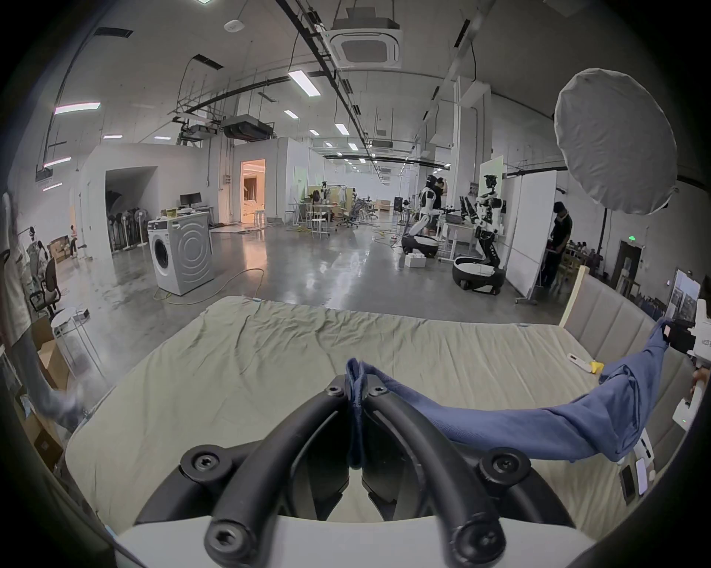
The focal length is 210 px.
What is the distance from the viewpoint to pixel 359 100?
517.0 centimetres

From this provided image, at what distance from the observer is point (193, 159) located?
15.611ft

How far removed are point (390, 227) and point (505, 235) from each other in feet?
11.924

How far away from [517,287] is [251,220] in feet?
24.726

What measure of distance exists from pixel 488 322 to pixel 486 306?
0.388 m

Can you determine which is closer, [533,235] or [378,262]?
[533,235]

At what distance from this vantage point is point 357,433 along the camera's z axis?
0.084 m

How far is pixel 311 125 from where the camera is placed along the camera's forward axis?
5.893 meters

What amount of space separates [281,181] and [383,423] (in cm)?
729.1

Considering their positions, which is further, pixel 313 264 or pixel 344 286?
pixel 313 264

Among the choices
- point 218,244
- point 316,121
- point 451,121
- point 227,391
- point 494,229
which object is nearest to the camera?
point 227,391

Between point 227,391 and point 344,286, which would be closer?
point 227,391

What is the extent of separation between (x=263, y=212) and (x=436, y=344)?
6598 millimetres

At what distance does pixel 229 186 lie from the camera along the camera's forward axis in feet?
19.434

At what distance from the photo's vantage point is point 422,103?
15.629ft

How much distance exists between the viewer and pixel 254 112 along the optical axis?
4.613 metres

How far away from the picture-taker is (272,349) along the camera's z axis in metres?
0.684

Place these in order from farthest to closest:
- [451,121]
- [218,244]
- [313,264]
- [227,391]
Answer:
[451,121] → [218,244] → [313,264] → [227,391]

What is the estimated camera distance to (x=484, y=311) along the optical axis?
2061 millimetres

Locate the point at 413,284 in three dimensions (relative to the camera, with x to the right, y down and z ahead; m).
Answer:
(0.749, 0.000, 2.656)

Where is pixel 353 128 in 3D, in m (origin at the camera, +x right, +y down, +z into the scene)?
(-0.079, -5.414, 6.042)

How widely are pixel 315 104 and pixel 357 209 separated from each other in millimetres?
3855

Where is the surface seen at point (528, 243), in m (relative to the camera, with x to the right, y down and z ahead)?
(2.451, -0.582, 2.294)
